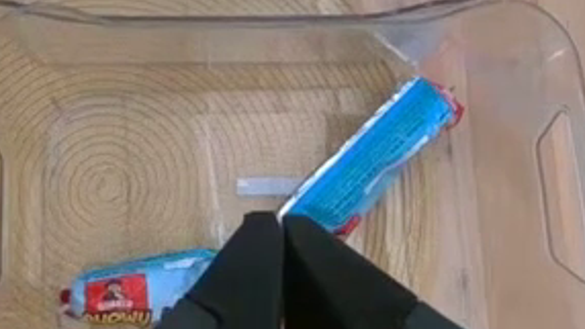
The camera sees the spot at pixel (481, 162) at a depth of 397mm.
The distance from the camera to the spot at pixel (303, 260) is 85mm.
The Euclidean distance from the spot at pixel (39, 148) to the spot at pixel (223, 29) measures 125mm.
